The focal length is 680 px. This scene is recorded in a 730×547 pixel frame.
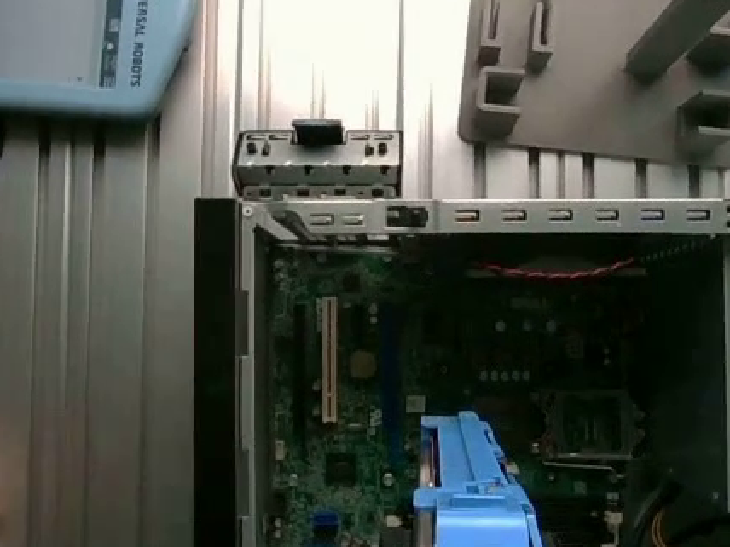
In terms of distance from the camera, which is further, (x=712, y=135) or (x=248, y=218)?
(x=712, y=135)

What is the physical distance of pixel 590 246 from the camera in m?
0.326

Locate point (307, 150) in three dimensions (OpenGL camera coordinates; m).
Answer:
(-0.030, 0.066, -0.370)

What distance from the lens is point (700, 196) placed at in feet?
1.577

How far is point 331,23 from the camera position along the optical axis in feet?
1.670

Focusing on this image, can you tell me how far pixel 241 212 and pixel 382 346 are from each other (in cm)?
17.8

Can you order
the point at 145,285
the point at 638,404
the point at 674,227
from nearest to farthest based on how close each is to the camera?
the point at 674,227 < the point at 638,404 < the point at 145,285

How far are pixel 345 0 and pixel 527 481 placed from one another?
37.3cm

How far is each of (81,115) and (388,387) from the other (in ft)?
0.933

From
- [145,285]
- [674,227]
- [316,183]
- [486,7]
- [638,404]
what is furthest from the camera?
[145,285]

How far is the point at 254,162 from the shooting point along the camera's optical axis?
1.207ft

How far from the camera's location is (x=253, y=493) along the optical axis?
321mm

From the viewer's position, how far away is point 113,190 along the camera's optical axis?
510 millimetres

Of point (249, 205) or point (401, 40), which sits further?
point (401, 40)

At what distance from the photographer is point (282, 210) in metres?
0.329

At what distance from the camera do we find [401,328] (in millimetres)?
471

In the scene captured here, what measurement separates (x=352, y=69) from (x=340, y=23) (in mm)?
36

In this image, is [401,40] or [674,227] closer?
[674,227]

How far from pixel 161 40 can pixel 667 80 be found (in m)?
0.361

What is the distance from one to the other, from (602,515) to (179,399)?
1.020 ft

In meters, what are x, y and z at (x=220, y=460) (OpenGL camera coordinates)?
(-0.067, -0.088, -0.317)

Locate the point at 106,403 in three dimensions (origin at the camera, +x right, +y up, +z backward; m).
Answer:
(-0.186, -0.094, -0.499)

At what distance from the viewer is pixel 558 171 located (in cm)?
49.2
